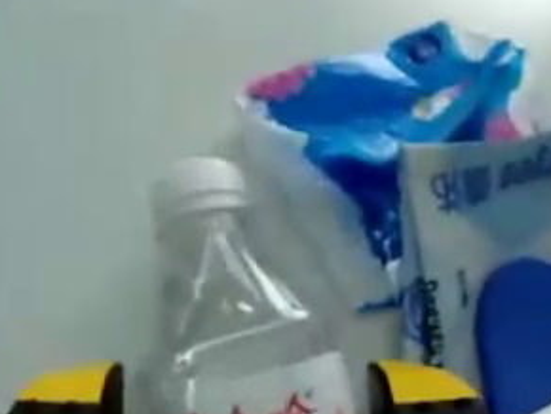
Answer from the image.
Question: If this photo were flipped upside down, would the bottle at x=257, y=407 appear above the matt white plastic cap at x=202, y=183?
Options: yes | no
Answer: yes

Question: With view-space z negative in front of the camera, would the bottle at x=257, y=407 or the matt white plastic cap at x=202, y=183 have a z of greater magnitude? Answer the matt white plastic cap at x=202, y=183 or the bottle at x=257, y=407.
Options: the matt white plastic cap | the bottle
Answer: the matt white plastic cap

